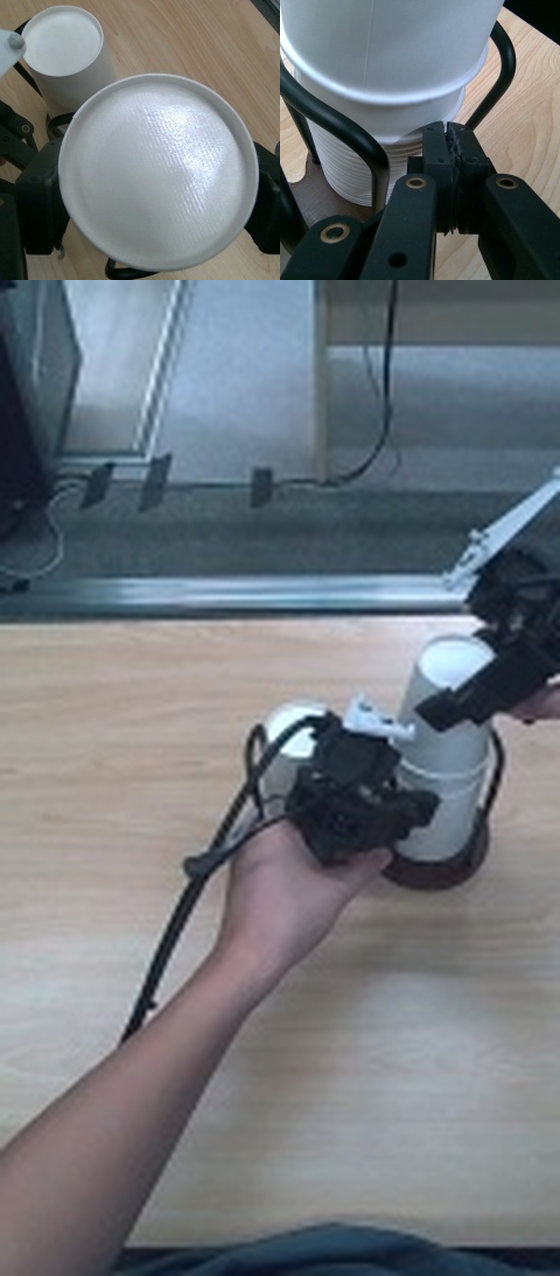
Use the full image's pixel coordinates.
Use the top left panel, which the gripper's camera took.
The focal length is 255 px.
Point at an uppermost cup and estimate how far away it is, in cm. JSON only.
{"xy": [160, 169], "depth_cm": 7.4}
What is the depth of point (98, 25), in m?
0.166
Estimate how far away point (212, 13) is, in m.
0.347
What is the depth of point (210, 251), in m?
0.068
